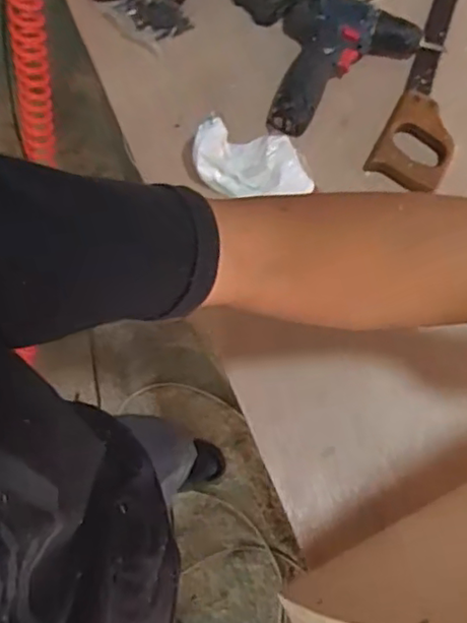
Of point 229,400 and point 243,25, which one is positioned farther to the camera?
point 229,400

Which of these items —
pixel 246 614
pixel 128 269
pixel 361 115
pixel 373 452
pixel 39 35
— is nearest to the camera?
pixel 128 269

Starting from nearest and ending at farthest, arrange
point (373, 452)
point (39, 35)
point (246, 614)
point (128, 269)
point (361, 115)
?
point (128, 269)
point (373, 452)
point (361, 115)
point (39, 35)
point (246, 614)

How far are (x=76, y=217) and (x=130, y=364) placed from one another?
1290 mm

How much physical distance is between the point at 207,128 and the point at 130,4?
0.827ft

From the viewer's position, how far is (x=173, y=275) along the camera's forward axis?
0.32 m

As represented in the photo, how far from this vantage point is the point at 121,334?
1.53m

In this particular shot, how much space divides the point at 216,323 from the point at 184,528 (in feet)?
1.56

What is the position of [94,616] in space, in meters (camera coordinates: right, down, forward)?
(-0.094, 0.208, 0.436)

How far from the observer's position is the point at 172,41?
2.767 ft

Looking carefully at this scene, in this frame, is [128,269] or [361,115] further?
[361,115]

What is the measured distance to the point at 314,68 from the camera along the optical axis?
801 mm

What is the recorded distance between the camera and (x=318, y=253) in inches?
13.61

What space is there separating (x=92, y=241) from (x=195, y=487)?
128.3 centimetres

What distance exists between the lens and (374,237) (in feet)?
1.12

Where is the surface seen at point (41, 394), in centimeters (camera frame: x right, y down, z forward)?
(-11.2, 4.8, 37.1)

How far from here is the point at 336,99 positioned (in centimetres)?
83.8

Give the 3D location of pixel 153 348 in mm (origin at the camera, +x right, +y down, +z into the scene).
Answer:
(-192, 88, 1550)

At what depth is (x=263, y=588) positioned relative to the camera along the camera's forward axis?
143.9cm

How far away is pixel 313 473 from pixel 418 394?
15.0cm

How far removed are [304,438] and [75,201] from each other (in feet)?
1.71

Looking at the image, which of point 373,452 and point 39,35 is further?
point 39,35

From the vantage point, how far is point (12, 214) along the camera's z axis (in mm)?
282
